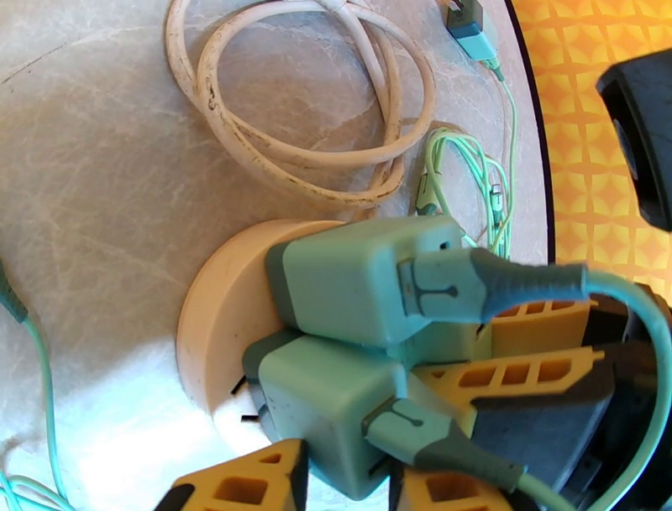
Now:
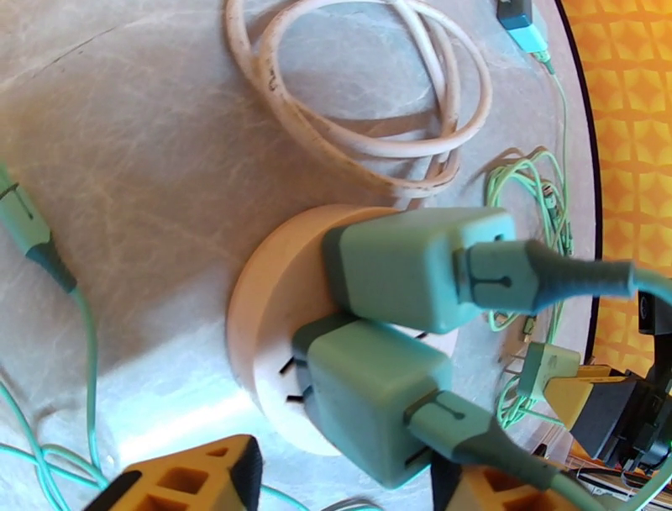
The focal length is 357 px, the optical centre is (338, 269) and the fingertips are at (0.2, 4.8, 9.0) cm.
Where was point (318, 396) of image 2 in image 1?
[274, 412]
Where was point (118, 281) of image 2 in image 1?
[66, 310]
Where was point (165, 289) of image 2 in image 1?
[113, 316]
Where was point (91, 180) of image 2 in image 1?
[38, 206]
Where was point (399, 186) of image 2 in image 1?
[342, 199]
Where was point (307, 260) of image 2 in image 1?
[251, 279]
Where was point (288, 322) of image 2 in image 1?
[237, 341]
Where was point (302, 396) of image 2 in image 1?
[258, 415]
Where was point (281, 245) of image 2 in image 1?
[225, 265]
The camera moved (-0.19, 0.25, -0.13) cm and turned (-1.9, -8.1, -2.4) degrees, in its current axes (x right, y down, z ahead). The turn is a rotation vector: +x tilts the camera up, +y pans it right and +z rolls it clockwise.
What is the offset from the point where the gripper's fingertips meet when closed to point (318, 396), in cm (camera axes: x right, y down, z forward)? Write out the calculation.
In image 1: (274, 412)
Lens distortion: small
Corrected for the turn = (274, 412) rotated by (1.9, 8.1, 2.4) degrees = (320, 395)
Parallax in x = 320 - 318 = 2 px, too small to triangulate
Depth by eye: about 9.8 cm
Right of the camera: about -0.6 cm
Down from the camera: about 3.7 cm
Offset = (right, down, depth) - fingertips = (-0.6, 3.7, 9.8) - (0.2, 4.8, 9.0) = (-0.8, -1.1, 0.8) cm
Would closing now pinch that exact spot? maybe
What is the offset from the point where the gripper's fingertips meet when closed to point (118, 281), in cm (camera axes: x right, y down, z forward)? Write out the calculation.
In image 1: (66, 310)
Lens distortion: too large to triangulate
Depth by eye: about 10.2 cm
Right of the camera: about -7.5 cm
Down from the camera: about 0.4 cm
Offset = (right, down, depth) - fingertips = (-7.5, 0.4, 10.2) - (0.2, 4.8, 9.0) = (-7.7, -4.4, 1.2) cm
Would closing now pinch that exact spot? no
